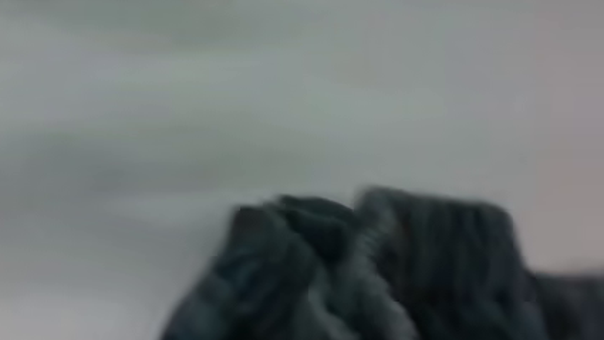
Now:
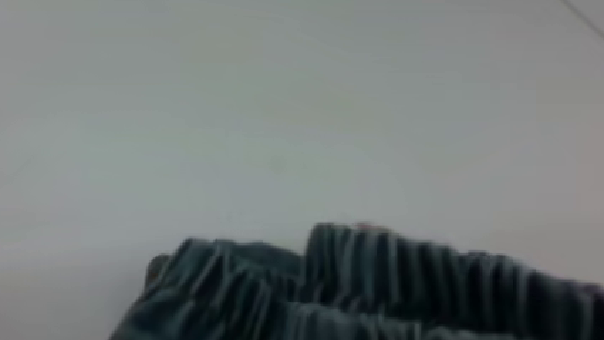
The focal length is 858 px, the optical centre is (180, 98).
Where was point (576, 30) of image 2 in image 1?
out of view
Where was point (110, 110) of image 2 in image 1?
[200, 82]
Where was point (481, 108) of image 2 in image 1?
[509, 66]
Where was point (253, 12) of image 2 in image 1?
out of view
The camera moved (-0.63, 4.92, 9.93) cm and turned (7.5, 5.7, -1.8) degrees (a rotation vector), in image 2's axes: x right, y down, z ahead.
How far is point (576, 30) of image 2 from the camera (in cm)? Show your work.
In image 1: out of view, so can't triangulate
Estimated depth ≈ 50.5 cm
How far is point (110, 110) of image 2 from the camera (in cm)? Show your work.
In image 1: (200, 82)
Lens distortion: small
Corrected for the turn = (200, 82) rotated by (-7.5, -5.7, 1.8) degrees = (113, 194)
Disparity in y = 194 - 110 = 84 px
Pixels from centre = 194 - 98 = 96 px
Depth = (focal length × move down - pixels from centre × move ahead) / disparity = (858 × 4.92 - 96 × 9.93) / 84 = (4221.36 - 953.28) / 84 = 3268.08 / 84 = 38.9 cm
